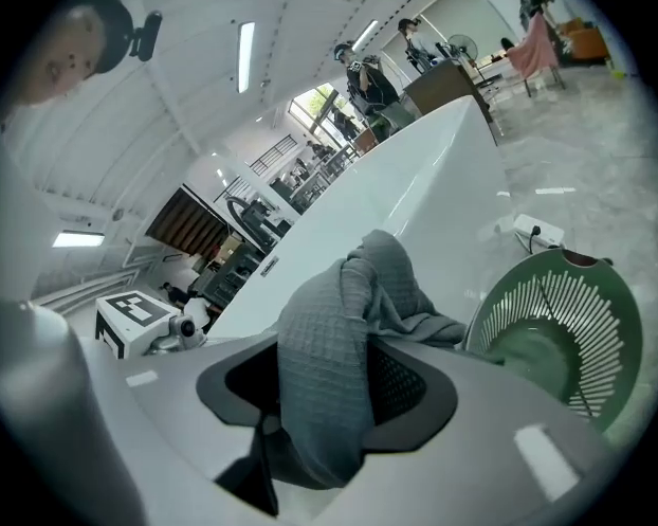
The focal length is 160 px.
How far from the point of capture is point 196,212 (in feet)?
9.74

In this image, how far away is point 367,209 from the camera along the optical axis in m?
0.80

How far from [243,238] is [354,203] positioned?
9.303 ft

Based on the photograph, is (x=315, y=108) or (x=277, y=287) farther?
(x=315, y=108)

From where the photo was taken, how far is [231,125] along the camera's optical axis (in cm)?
219.9

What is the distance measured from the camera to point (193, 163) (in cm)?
205.5

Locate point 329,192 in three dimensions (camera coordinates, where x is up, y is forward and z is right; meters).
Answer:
(0.352, 0.750, 0.003)

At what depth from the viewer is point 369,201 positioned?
2.617 ft

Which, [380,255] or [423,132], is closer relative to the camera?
[380,255]

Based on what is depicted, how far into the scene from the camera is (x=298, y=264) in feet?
2.39

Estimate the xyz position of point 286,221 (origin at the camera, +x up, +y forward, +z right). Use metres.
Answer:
(0.682, 2.541, -0.709)

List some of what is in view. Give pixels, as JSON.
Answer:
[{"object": "basket", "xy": [560, 324]}, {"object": "cloth", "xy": [325, 347]}]

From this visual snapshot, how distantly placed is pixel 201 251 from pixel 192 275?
725 mm

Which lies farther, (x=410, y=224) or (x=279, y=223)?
(x=279, y=223)

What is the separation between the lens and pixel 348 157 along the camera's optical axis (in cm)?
339.5

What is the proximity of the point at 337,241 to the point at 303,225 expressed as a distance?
0.18 meters

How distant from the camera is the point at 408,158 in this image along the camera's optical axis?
502mm

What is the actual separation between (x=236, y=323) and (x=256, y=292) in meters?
0.18
